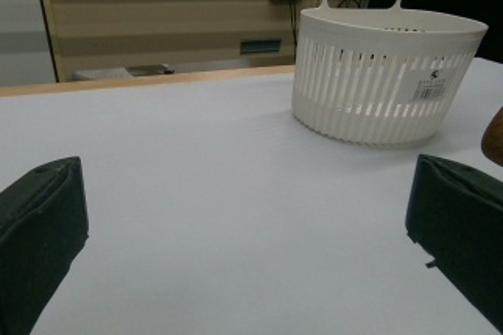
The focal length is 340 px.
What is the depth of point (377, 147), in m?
0.302
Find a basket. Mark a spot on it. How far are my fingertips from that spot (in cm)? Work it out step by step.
Where the fingertips would meet: at (239, 170), depth ≈ 11.4 cm
Basket: at (383, 63), depth ≈ 26.5 cm
Ahead = object depth - fingertip depth = 26.5 - 11.4 = 15.1 cm
Right of the fingertips ≈ 12.7 cm
Down from the fingertips ≈ -7.5 cm
Distance = sqrt(ahead^2 + right^2 + down^2) = sqrt(15.1^2 + 12.7^2 + (-7.5)^2) = 21.1 cm
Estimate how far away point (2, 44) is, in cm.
119.4
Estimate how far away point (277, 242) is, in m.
0.199
